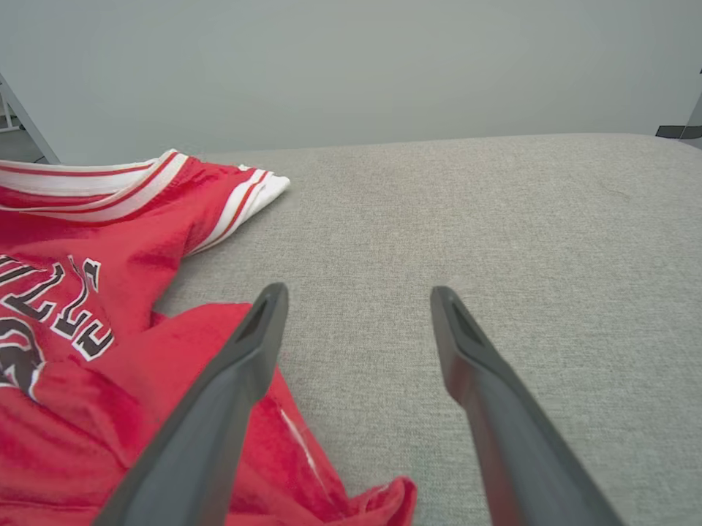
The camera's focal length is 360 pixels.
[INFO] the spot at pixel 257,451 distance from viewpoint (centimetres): 14.9
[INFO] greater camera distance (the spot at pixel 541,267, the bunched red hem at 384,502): spot at pixel 541,267
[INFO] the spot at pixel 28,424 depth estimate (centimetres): 15.9
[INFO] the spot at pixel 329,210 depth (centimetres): 30.0
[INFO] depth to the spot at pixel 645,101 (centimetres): 50.3
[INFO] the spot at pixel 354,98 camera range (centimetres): 57.2
